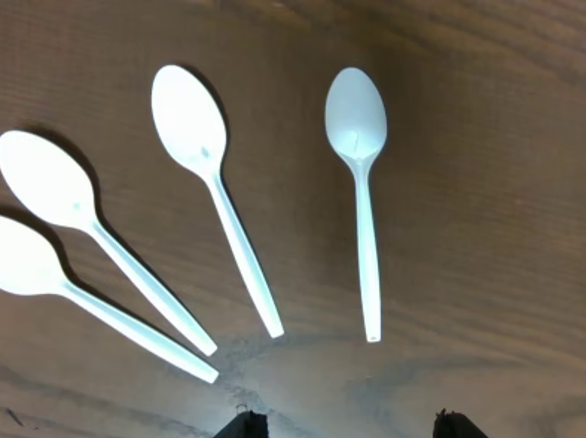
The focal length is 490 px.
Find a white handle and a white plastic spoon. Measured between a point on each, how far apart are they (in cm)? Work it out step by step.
White handle: pixel (149, 284), depth ≈ 28.4 cm
White plastic spoon: pixel (49, 183), depth ≈ 27.8 cm
Offset in the image plane ≈ 8.1 cm
Depth offset = 28.4 - 27.8 = 0.6 cm
Straight-line distance = sqrt(offset in the image plane^2 + depth offset^2) = sqrt(8.1^2 + 0.6^2) = 8.1 cm
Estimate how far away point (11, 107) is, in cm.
28.5
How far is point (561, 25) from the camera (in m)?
0.311
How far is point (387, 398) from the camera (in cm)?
29.3
